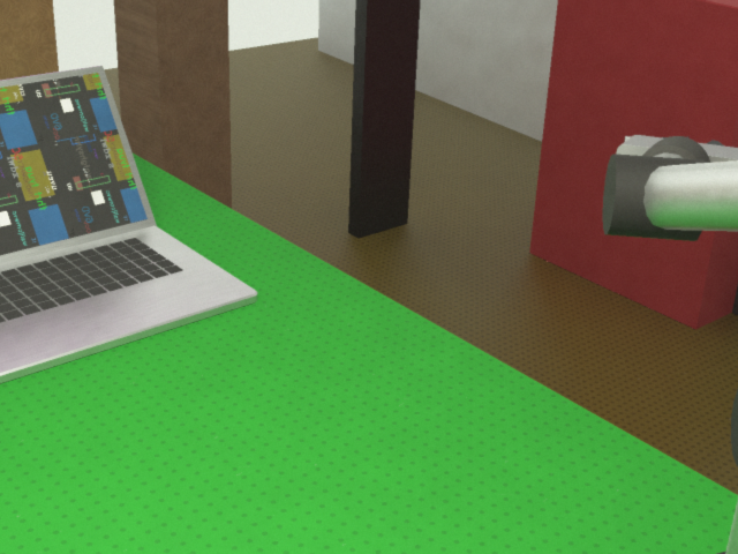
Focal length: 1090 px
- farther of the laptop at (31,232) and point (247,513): The laptop at (31,232)
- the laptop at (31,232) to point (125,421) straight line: 14.8in
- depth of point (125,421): 38.7in
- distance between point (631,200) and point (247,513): 15.4in
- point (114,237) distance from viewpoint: 51.9in
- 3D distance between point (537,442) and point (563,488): 2.7in
